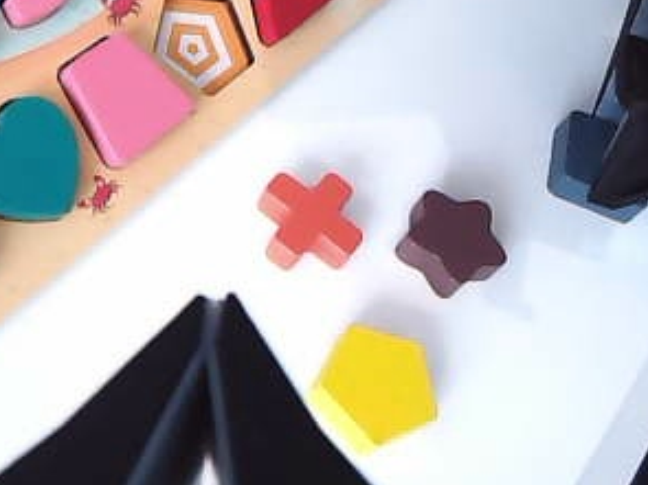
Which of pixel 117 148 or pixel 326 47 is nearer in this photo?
pixel 117 148

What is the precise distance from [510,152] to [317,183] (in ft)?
0.270

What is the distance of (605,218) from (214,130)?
155 mm

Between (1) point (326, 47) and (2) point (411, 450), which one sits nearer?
(2) point (411, 450)

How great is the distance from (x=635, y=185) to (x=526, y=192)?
0.225 feet

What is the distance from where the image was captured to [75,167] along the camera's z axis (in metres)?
0.310

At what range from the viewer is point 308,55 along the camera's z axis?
36.0cm

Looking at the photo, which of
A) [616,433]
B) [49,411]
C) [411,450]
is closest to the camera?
[49,411]

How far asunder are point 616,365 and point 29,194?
21.2cm

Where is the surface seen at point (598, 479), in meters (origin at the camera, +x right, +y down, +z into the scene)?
(0.093, 0.080, 0.356)

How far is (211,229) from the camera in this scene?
32.6cm

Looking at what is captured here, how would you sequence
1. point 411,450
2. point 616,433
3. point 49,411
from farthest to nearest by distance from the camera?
point 616,433 > point 411,450 > point 49,411

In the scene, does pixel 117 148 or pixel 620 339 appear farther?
pixel 620 339

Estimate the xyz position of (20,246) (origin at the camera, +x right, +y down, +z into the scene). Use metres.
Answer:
(-0.092, 0.001, 0.300)

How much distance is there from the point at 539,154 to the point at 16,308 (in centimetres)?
20.4

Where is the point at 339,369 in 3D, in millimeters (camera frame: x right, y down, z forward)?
(5, 40, 317)

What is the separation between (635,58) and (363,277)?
116 millimetres

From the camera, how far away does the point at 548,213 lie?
378 mm

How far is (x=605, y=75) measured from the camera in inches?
16.31

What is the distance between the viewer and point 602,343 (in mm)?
366

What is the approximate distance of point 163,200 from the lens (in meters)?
0.323

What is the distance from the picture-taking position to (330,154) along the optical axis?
1.156 feet

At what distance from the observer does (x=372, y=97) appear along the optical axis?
0.367m
